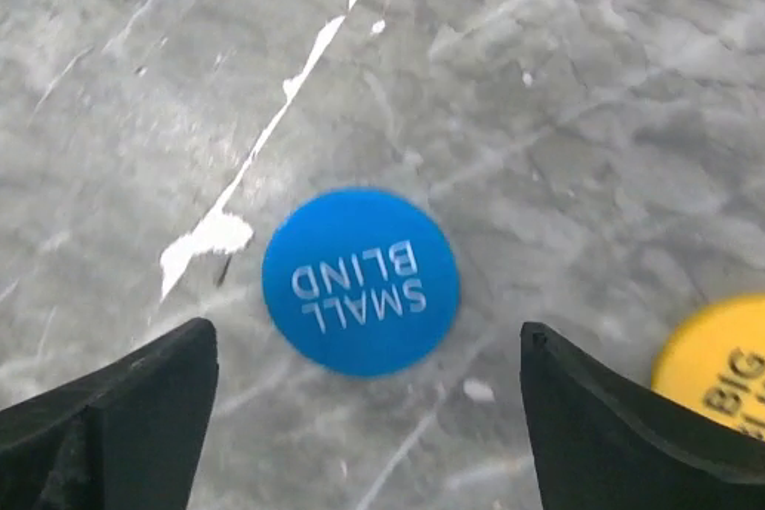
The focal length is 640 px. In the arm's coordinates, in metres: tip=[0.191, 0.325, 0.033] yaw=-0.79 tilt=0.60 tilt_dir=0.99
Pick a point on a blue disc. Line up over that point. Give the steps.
Blue disc: pixel (358, 265)
Spot straight below the gripper: (376, 312)
Gap right in the image ≈ -0.004 m
Gap up in the image ≈ 0.013 m
Image right, in the arm's axes = (cos(yaw), sin(yaw)) = (cos(-0.79), sin(-0.79)) = (0.704, -0.710)
Image up, in the arm's axes = (-sin(yaw), cos(yaw)) = (0.710, 0.704)
Move = gap right * image right + gap up * image up = -0.004 * (0.704, -0.710) + 0.013 * (0.710, 0.704) = (0.006, 0.012) m
New position = tip + move = (0.191, 0.325) + (0.006, 0.012) = (0.197, 0.337) m
Length of the move = sqrt(0.006^2 + 0.012^2) = 0.013 m
Lined up before the move (within 0.02 m)? 0.013 < 0.02, so yes
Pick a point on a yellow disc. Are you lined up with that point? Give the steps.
Yellow disc: pixel (759, 361)
Spot straight below the gripper: (376, 312)
Gap right in the image ≈ 0.095 m
Gap up in the image ≈ -0.009 m
Image right, in the arm's axes = (cos(yaw), sin(yaw)) = (cos(-0.79), sin(-0.79)) = (0.704, -0.710)
Image up, in the arm's axes = (-sin(yaw), cos(yaw)) = (0.710, 0.704)
Move = gap right * image right + gap up * image up = 0.095 * (0.704, -0.710) + (-0.009) * (0.710, 0.704) = (0.060, -0.074) m
New position = tip + move = (0.191, 0.325) + (0.060, -0.074) = (0.251, 0.251) m
Length of the move = sqrt(0.060^2 + (-0.074)^2) = 0.095 m
Lined up (within 0.02 m)? 0.095 >= 0.02, so no
